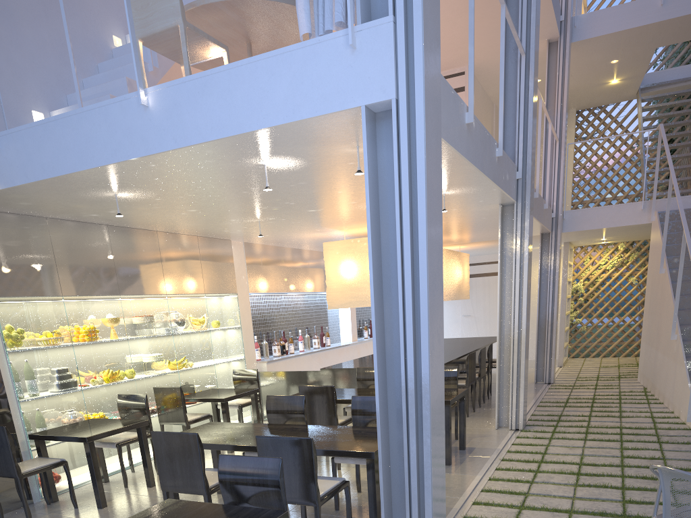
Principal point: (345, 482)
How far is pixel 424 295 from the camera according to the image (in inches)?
56.3

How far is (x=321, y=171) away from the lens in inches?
78.2

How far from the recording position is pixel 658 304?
13.1 feet

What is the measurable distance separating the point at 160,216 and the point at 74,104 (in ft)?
1.73

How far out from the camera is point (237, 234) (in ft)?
11.2

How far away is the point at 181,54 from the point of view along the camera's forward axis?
1.82 m

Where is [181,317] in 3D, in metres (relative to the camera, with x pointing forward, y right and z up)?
(3.30, -0.97, 0.98)

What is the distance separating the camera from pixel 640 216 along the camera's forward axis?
436cm

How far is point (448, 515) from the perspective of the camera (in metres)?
2.06

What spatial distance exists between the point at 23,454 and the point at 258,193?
1.52m

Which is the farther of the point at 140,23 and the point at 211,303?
the point at 211,303

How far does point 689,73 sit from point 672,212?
7.44 feet

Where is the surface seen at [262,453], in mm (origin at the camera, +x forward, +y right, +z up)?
(1662, -249, 86)

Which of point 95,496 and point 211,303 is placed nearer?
point 95,496

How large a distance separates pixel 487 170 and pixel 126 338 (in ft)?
6.33

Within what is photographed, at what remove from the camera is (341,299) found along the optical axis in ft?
12.0

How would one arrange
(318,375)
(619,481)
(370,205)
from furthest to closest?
(318,375) > (619,481) > (370,205)

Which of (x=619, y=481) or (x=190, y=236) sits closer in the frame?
(x=619, y=481)

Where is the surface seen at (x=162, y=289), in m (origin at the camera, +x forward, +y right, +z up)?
(3.14, -1.03, 1.09)

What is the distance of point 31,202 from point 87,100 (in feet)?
2.33

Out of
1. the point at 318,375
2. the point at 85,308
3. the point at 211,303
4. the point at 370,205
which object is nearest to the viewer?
the point at 370,205

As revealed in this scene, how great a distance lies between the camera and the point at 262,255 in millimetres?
4006

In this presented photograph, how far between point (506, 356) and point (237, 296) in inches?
72.1
